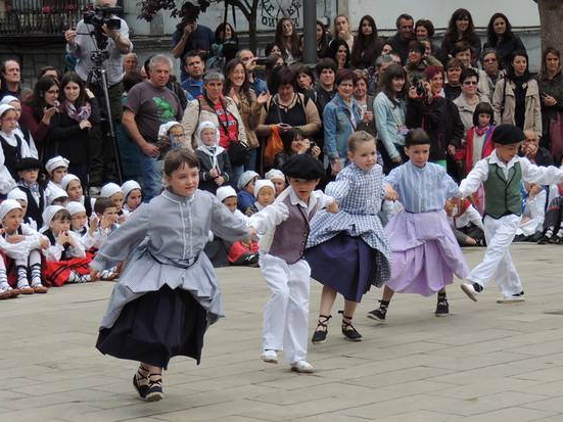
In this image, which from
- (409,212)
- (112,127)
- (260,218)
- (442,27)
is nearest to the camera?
(260,218)

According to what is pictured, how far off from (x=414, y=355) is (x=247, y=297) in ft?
10.5

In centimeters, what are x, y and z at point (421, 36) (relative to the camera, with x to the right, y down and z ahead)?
(190, -237, 1963)

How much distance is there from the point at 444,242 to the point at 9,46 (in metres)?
21.2

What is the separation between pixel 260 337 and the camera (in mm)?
10698

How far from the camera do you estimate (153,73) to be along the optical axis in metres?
16.0

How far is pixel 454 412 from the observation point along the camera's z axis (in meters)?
7.95

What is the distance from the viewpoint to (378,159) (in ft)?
54.4

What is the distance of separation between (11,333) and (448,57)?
9477mm

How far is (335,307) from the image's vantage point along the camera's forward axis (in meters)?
12.3

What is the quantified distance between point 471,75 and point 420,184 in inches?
247

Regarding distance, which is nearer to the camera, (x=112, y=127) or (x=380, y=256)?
(x=380, y=256)

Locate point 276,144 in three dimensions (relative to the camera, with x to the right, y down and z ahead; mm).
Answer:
(-59, -763, 16627)

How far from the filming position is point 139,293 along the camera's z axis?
8393 mm

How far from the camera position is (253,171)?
16521 mm

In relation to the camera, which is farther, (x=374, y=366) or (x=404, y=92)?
(x=404, y=92)

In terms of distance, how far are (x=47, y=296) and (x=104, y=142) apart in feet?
11.4

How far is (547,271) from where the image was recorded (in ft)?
47.1

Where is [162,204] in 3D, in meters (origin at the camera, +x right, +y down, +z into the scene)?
(-0.71, -0.04, 8.68)

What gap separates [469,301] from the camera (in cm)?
1248

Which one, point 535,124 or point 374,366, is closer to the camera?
point 374,366

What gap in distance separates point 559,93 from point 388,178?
7391 millimetres

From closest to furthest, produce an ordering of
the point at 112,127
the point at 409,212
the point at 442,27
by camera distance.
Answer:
the point at 409,212
the point at 112,127
the point at 442,27
